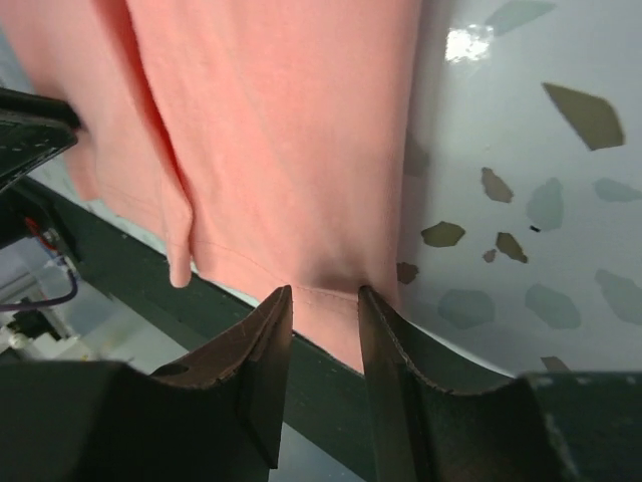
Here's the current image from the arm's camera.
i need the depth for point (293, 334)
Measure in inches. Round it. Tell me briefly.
The distance from the camera to point (293, 334) is 8 in.
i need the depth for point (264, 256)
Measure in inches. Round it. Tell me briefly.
The distance from the camera to point (264, 256) is 7 in.
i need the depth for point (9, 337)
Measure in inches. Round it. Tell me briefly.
The distance from the camera to point (9, 337) is 50 in.
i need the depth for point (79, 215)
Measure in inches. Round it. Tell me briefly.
The distance from the camera to point (79, 215) is 13 in.
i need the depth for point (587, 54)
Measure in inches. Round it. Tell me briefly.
The distance from the camera to point (587, 54) is 3 in.
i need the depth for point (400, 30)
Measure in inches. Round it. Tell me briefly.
The distance from the camera to point (400, 30) is 3 in.
